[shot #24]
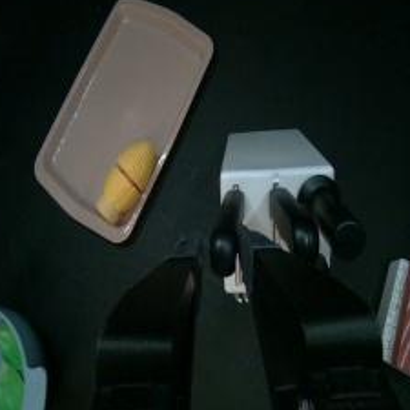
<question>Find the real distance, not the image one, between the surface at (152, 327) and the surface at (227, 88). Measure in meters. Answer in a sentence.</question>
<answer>The distance is about 0.298 meters.</answer>
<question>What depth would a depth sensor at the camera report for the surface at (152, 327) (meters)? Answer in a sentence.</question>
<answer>The surface at (152, 327) sits about 0.074 meters away.</answer>
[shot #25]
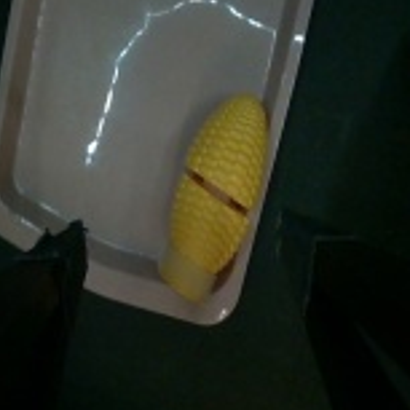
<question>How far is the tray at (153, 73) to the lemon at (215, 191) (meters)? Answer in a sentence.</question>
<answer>They're about 0.061 meters apart.</answer>
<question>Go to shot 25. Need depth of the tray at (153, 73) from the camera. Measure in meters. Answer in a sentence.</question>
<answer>Its depth is about 0.213 meters.</answer>
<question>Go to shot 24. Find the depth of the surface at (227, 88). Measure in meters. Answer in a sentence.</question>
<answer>The camera is 0.341 meters from the surface at (227, 88).</answer>
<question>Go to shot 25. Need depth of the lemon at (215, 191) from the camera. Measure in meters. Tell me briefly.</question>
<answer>0.186 meters, roughly.</answer>
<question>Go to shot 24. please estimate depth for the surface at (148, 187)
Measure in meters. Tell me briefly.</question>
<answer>0.319 meters, roughly.</answer>
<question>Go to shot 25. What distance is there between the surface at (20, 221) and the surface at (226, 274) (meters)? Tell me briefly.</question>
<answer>Estimated: 0.110 meters.</answer>
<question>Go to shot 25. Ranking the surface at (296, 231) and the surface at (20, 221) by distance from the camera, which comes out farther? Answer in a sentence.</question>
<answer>The surface at (20, 221) is further.</answer>
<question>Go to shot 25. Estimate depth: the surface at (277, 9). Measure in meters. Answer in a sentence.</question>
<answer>The camera is 0.209 meters from the surface at (277, 9).</answer>
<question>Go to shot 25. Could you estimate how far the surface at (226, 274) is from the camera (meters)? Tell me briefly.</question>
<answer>Maybe 0.215 meters.</answer>
